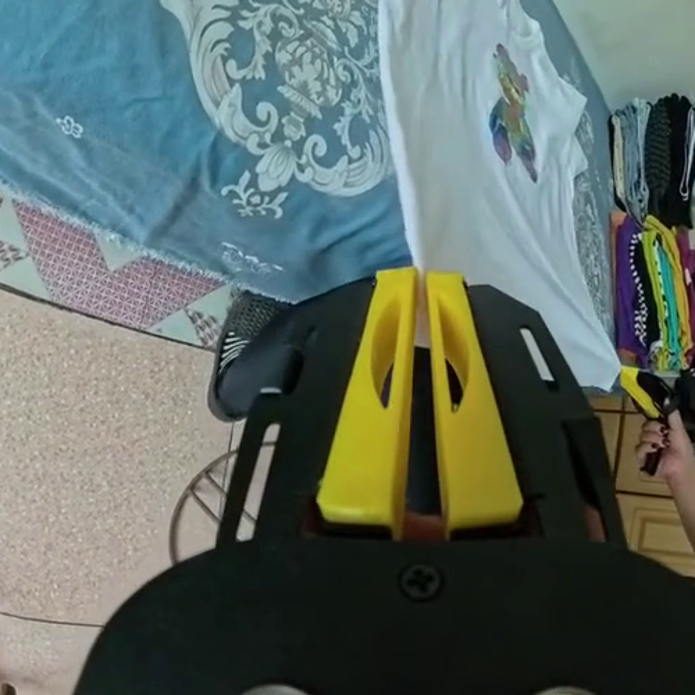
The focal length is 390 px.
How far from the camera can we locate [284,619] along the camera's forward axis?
51 millimetres

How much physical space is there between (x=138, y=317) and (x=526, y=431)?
2.406ft

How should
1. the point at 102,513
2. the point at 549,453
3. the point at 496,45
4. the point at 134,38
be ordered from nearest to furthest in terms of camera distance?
the point at 549,453 → the point at 134,38 → the point at 496,45 → the point at 102,513

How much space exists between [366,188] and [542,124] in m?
0.508

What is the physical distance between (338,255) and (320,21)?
0.217 metres

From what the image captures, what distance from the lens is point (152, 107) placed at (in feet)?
0.688

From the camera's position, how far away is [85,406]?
0.618 meters

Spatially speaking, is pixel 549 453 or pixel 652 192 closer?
pixel 549 453

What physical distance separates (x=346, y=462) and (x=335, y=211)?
0.273m

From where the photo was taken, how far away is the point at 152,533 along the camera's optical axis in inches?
27.00

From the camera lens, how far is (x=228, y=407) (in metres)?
0.677

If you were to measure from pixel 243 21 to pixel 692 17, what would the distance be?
1313mm

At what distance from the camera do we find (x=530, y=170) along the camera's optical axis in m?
0.526

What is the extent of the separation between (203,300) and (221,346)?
0.325 feet

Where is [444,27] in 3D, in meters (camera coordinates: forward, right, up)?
(0.385, 0.110, 0.415)

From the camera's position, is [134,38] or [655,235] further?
[655,235]

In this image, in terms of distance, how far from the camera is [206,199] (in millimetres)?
277

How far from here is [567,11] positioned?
2.369ft

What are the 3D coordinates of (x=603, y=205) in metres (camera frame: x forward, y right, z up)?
(0.862, 0.696, 0.379)

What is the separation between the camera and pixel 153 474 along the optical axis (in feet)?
2.281

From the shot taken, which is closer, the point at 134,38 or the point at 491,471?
the point at 491,471

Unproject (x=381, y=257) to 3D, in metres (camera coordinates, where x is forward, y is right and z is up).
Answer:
(0.364, 0.031, 0.085)

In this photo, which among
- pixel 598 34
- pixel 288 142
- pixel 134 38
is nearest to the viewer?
pixel 134 38
